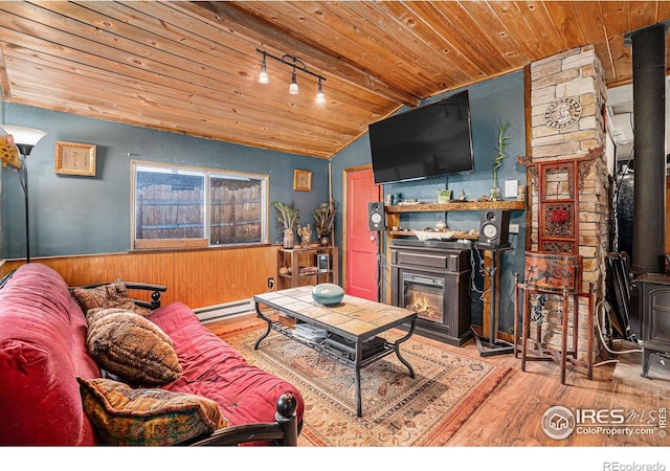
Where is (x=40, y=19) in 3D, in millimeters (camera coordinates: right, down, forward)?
(-1948, -1429, 1993)

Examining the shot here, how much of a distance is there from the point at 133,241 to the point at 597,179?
177 inches

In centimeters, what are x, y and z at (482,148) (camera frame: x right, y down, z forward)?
(156, -93, 320)

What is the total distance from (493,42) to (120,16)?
9.31 ft

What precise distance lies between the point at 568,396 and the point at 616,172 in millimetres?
3470

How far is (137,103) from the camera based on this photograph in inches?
116

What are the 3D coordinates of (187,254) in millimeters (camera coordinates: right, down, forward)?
(-1750, 230, 3588)

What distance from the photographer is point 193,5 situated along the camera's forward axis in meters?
1.98

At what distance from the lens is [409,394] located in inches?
83.6

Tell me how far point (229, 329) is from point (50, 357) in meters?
2.77

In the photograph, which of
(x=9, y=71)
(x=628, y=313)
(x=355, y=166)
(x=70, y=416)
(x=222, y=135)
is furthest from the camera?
(x=355, y=166)

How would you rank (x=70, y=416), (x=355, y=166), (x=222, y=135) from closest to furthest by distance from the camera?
(x=70, y=416) < (x=222, y=135) < (x=355, y=166)

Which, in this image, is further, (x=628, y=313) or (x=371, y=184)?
(x=371, y=184)

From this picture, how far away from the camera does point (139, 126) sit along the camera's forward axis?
325cm

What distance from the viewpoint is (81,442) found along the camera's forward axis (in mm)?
783

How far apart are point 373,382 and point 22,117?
3.77 metres

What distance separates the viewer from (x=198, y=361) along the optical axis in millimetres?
1750

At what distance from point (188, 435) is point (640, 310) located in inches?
124

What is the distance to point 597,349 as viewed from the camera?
266 centimetres

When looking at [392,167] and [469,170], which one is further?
[392,167]

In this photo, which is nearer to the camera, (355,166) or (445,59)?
(445,59)

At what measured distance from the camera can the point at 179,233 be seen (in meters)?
3.63

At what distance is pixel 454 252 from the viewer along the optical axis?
2.97m
